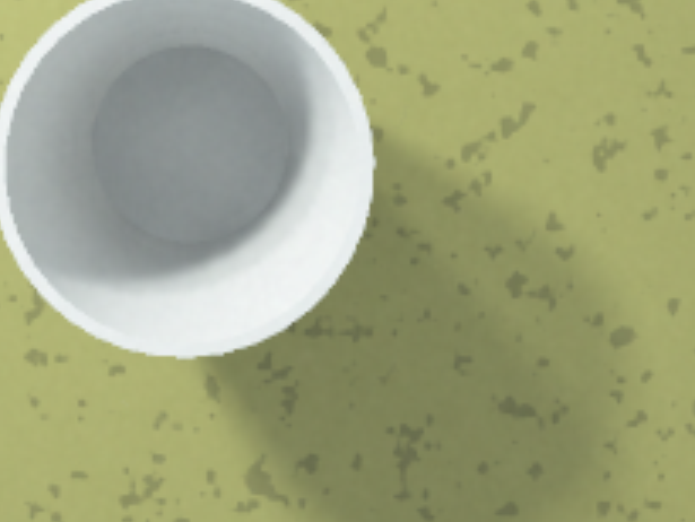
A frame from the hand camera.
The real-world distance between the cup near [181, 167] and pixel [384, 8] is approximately 6.9cm.
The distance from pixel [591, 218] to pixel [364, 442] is 8.7cm.
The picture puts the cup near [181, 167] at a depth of 38.7cm.
